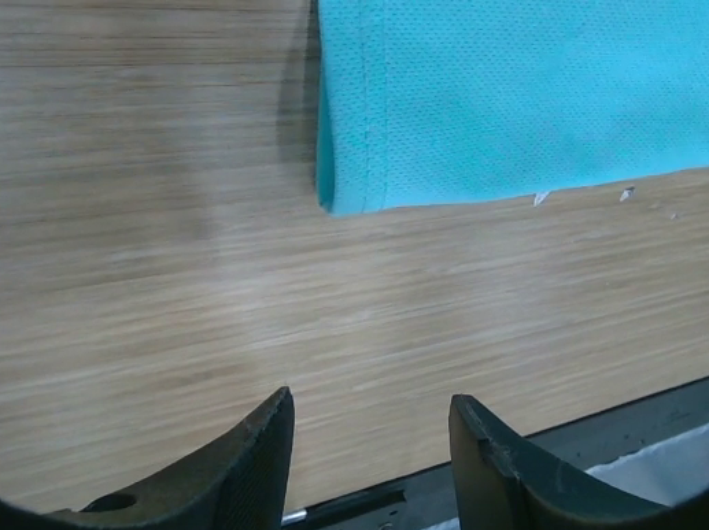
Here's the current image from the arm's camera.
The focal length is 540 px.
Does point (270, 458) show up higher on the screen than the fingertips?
no
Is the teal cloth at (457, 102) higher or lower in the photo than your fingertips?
higher
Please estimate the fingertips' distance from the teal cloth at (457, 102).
8.8 cm
